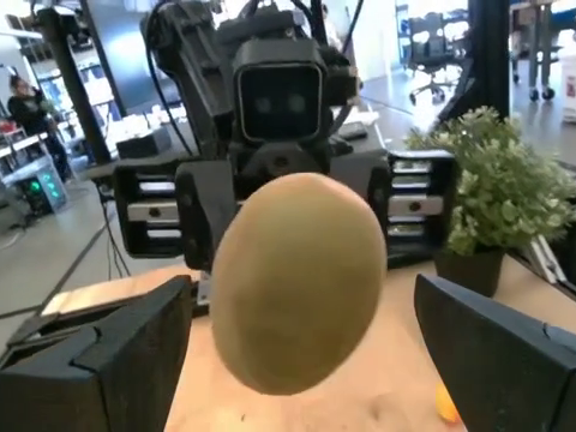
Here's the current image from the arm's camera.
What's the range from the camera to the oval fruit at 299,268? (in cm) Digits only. 10.3
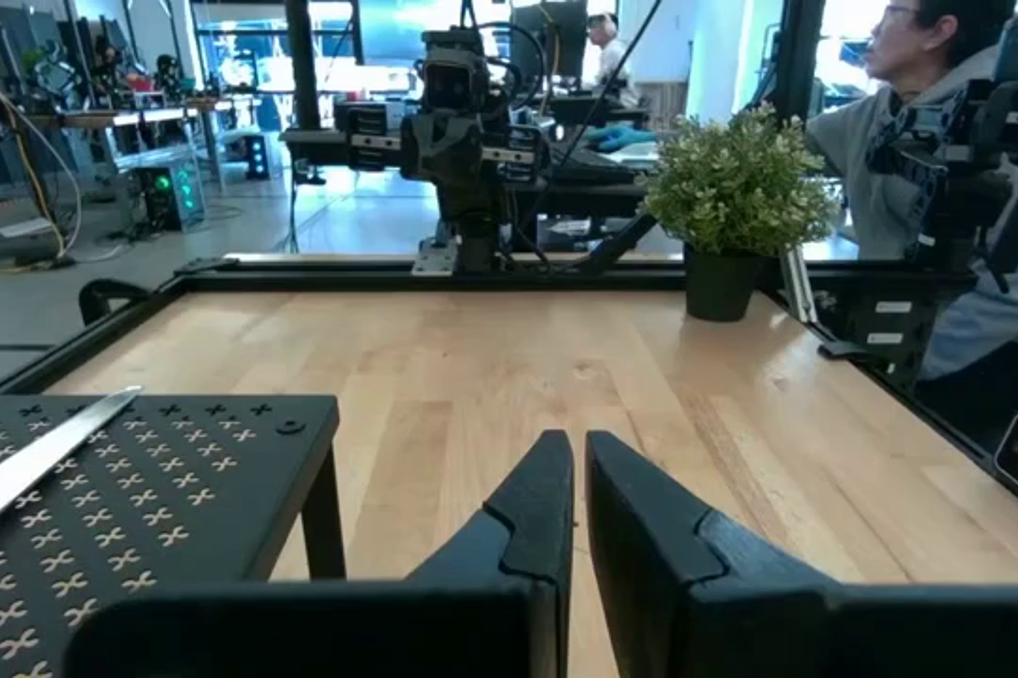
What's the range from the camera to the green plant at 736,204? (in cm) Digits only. 57.8
